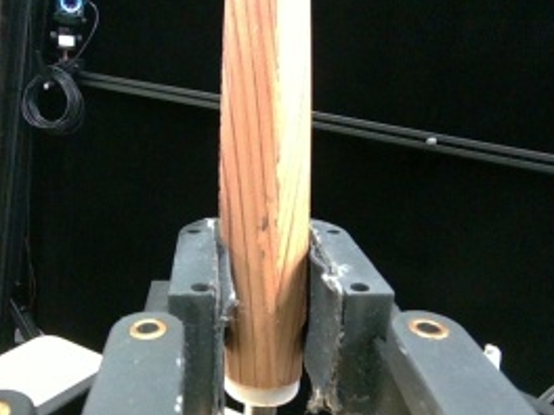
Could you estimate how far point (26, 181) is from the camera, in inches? Approx. 47 in
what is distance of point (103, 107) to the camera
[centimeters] Approx. 118 cm
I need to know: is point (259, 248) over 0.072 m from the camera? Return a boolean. True
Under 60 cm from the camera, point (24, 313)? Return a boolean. False
